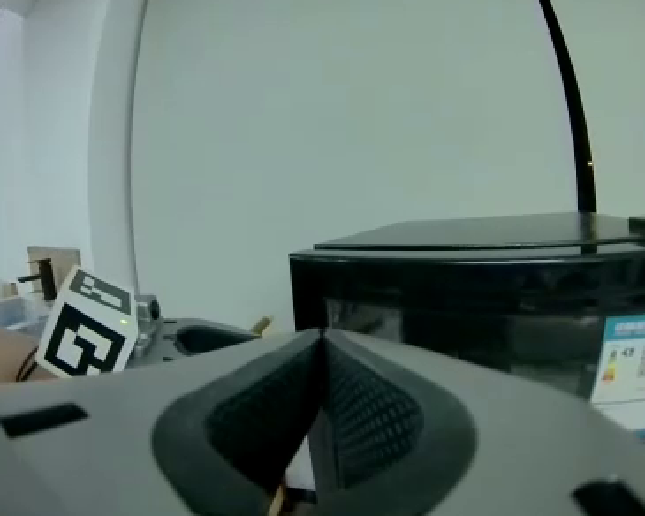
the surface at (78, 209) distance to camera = 82.5 centimetres
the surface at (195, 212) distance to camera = 93.9 centimetres
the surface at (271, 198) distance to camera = 87.6 centimetres
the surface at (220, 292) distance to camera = 98.1 centimetres
